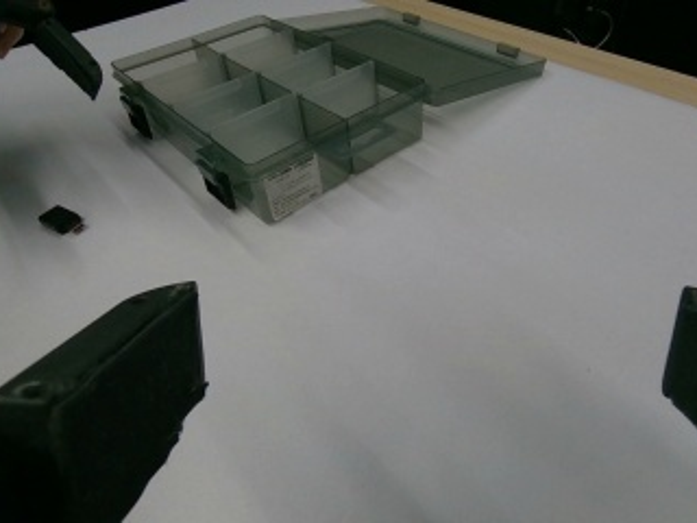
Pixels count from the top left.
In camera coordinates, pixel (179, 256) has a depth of 26.4 cm.
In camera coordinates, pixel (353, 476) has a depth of 17.2 cm.
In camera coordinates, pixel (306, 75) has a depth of 34.6 cm.
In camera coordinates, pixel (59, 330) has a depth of 23.7 cm.
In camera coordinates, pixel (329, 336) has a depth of 21.6 cm.
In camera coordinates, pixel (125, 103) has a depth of 34.8 cm.
